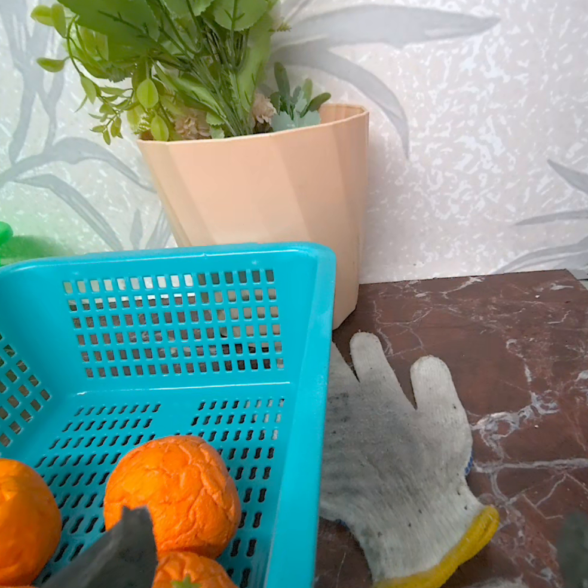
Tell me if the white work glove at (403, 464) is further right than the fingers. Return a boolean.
True
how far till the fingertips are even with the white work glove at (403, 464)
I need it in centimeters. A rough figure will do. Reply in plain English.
In the pointing direction, the distance still to close between the jaws and the white work glove at (403, 464) is 12 centimeters.
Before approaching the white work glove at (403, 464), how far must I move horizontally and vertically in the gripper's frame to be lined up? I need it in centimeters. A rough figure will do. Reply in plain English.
The alignment correction needed for the white work glove at (403, 464) in the tool frame is 3 centimeters to the right and 12 centimeters down.
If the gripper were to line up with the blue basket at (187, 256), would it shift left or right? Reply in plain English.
The blue basket at (187, 256) is positioned to the gripper's left.
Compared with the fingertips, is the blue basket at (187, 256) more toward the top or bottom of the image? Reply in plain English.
The blue basket at (187, 256) is nearer the top of the image than the fingertips.
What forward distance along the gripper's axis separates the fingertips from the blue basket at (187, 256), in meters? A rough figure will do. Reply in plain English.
Along the gripper's pointing direction, the blue basket at (187, 256) lies ahead of the fingertips by 0.21 meters.
